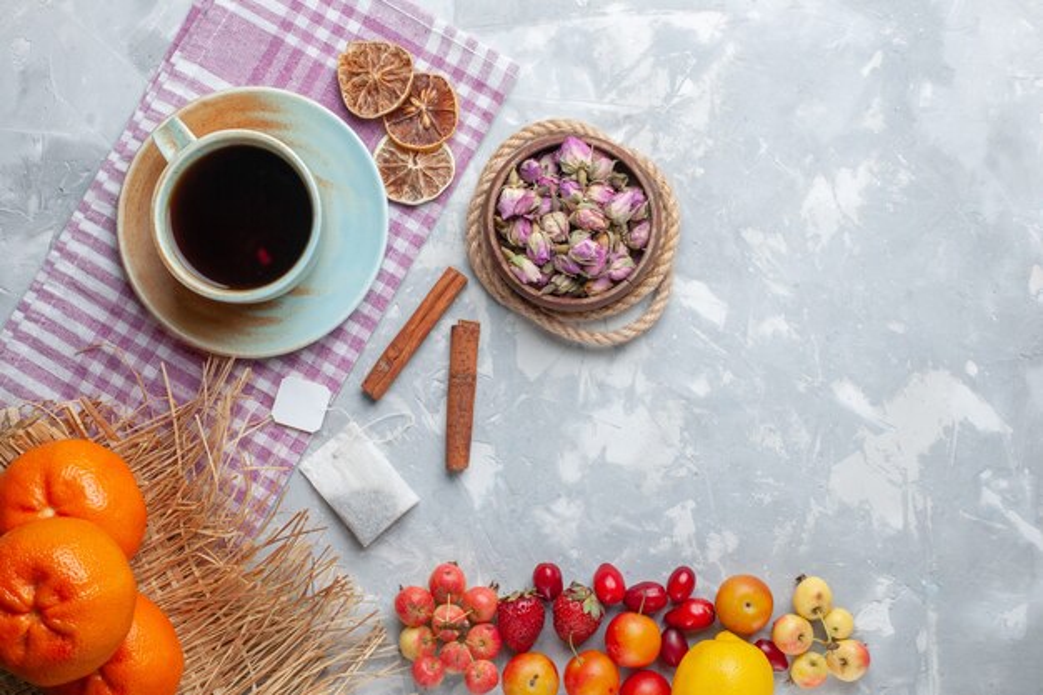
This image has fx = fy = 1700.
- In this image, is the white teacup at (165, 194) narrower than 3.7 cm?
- nope
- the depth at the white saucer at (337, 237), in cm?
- 92.6 cm
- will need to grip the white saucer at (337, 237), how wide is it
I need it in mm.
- 145 mm
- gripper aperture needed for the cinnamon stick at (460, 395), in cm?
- 1.4 cm
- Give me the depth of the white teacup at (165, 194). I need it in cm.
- 87.5 cm
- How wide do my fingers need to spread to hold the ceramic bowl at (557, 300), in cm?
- 10.1 cm
